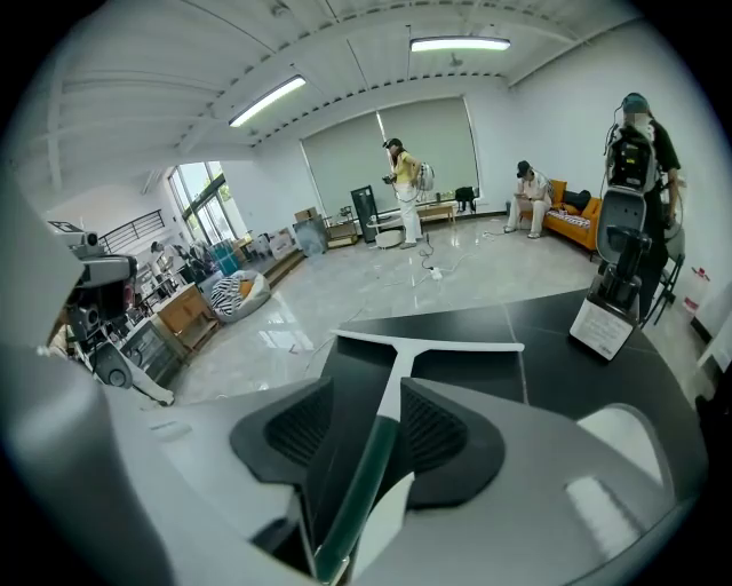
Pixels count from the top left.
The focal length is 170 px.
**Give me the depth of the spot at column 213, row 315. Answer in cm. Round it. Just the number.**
219

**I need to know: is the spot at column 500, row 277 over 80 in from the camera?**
no

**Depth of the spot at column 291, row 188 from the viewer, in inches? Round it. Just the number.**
147

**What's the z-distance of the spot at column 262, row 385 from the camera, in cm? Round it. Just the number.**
121

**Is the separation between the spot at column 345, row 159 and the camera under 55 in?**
no

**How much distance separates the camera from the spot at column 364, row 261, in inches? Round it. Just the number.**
110

